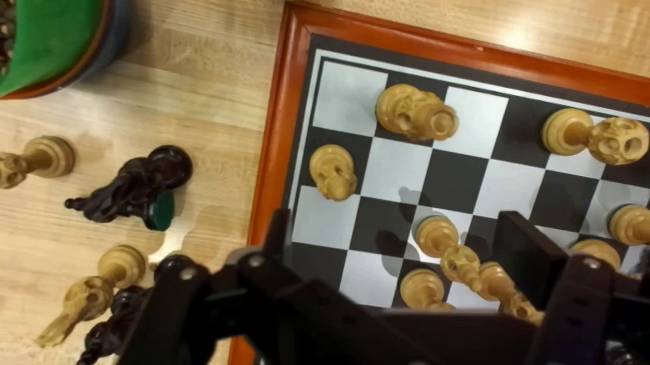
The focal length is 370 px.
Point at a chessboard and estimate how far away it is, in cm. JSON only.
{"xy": [396, 167], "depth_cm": 24.6}
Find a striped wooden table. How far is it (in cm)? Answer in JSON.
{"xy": [213, 106], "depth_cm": 25.2}
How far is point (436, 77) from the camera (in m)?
0.234
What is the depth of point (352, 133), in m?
0.240
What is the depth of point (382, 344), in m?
0.073
